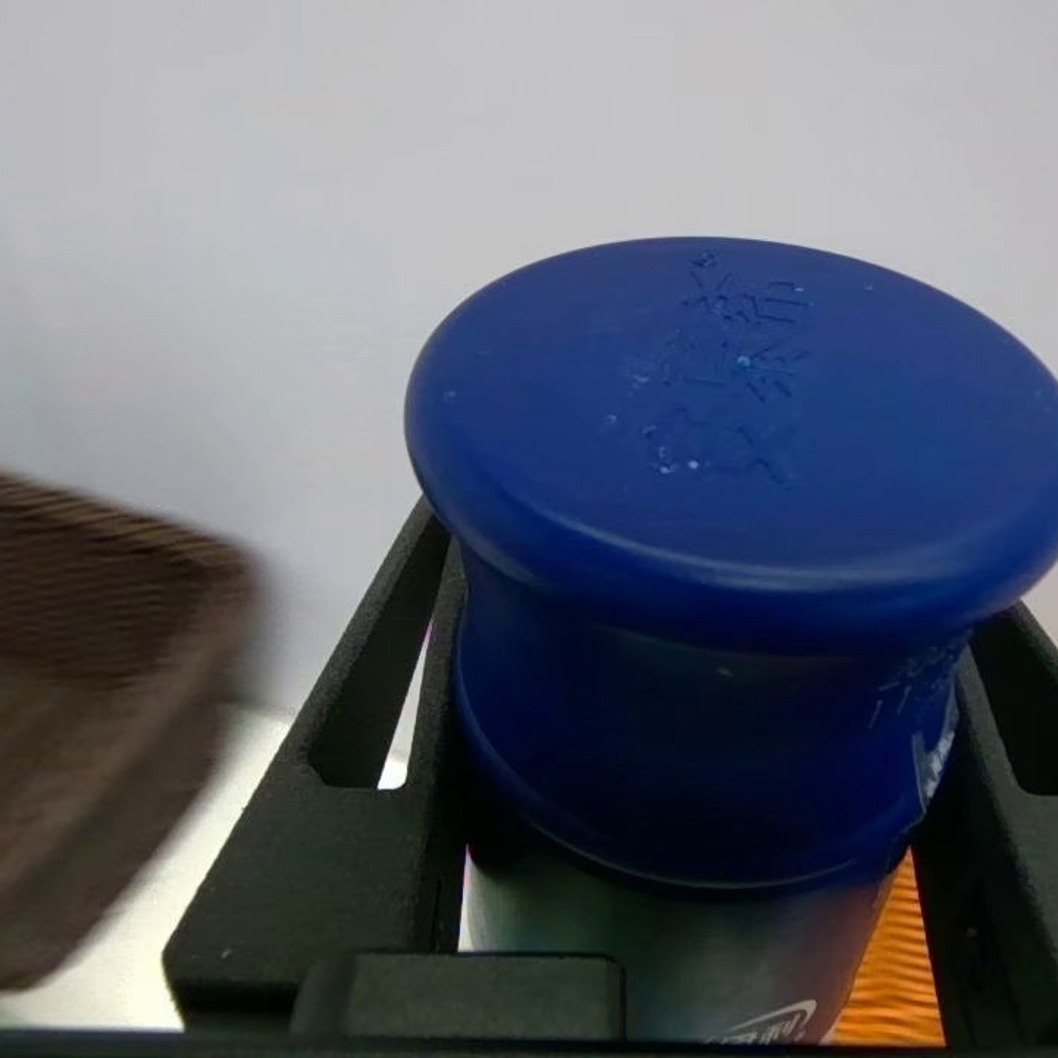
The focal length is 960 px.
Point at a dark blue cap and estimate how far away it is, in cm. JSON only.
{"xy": [747, 450], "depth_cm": 6.3}
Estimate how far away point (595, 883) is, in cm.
7.7
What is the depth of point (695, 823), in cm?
7.0
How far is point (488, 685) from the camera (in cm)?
7.5
